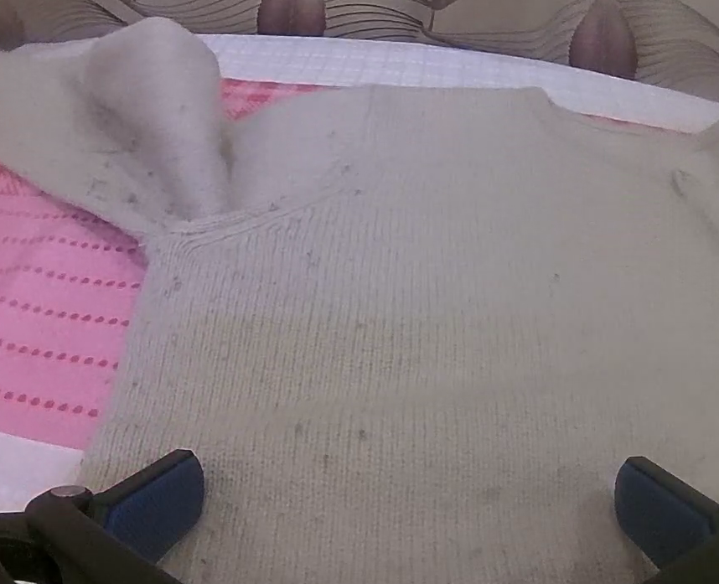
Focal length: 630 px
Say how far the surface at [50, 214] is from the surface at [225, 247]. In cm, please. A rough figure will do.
11 cm.

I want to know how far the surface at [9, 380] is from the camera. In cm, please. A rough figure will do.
18 cm.

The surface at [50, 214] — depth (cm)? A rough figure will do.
27 cm.

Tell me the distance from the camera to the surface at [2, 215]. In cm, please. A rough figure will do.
27 cm.

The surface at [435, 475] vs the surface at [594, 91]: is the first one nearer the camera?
Yes.

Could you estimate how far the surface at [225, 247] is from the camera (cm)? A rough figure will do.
22 cm.

